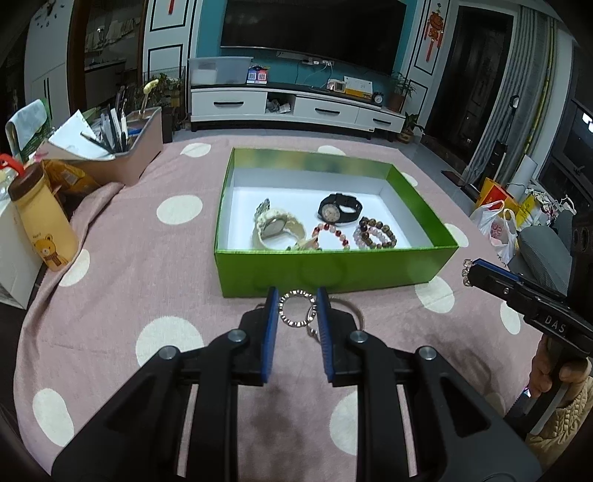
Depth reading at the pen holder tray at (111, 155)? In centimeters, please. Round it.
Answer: 27 cm
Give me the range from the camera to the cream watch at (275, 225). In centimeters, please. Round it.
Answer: 27 cm
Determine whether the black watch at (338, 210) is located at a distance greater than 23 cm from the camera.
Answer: Yep
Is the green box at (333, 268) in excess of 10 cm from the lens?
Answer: Yep
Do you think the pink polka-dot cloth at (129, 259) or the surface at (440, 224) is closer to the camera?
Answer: The pink polka-dot cloth at (129, 259)
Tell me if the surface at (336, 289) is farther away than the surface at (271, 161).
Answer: Nope
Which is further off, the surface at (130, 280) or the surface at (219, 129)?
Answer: The surface at (219, 129)
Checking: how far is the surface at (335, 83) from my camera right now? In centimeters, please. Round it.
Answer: 178 cm
